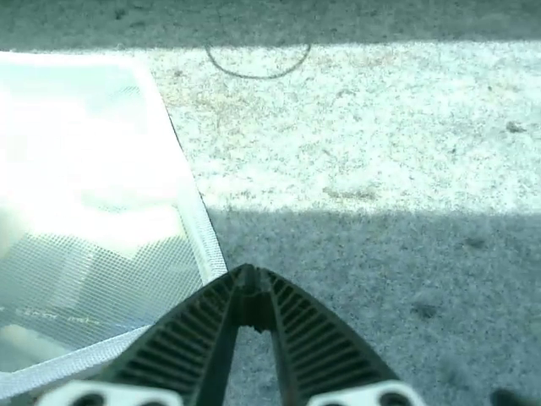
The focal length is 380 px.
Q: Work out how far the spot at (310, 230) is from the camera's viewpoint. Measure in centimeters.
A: That's 24.7cm.
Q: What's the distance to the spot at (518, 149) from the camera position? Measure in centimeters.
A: Approximately 27.5cm.
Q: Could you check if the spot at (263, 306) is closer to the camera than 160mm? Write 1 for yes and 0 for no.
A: 1
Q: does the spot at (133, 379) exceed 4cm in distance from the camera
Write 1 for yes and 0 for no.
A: 1
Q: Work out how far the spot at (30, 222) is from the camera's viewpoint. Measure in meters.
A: The depth is 0.250m.
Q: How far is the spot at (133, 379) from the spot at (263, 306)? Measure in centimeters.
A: approx 4.4cm
